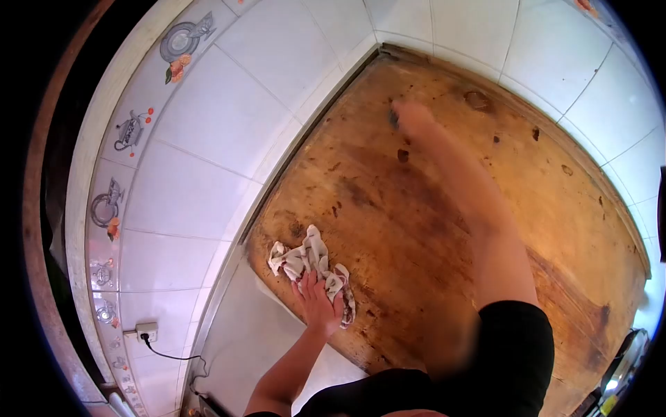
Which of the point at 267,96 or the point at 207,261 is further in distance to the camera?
the point at 207,261

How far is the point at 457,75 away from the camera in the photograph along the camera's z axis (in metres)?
0.447

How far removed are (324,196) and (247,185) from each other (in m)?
0.210

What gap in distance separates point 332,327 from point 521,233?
47.4 centimetres

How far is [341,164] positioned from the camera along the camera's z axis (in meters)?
0.510

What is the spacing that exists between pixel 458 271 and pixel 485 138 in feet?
1.050

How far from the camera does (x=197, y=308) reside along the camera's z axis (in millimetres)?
557

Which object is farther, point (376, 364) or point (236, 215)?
point (236, 215)

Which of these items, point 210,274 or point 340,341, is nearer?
point 340,341

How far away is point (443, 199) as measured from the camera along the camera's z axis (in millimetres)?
426

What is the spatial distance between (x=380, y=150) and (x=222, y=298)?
698 mm

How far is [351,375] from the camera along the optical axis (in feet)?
1.485

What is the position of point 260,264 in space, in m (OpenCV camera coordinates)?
(-0.250, 0.140, 0.544)

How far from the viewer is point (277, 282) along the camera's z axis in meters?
0.518

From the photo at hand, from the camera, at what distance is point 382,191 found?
1.547 feet

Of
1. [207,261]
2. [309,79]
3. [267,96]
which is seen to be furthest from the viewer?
[207,261]

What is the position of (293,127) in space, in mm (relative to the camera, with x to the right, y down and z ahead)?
(-153, -234, 530)

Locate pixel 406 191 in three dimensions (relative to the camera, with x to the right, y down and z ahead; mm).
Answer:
(123, -49, 455)

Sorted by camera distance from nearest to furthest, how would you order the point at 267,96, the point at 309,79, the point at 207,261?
the point at 267,96 < the point at 309,79 < the point at 207,261

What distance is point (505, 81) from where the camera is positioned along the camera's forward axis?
14.08 inches

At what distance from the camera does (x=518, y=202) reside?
1.219 feet

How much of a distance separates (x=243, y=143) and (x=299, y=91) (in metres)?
0.192

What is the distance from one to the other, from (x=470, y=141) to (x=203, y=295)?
2.989 feet
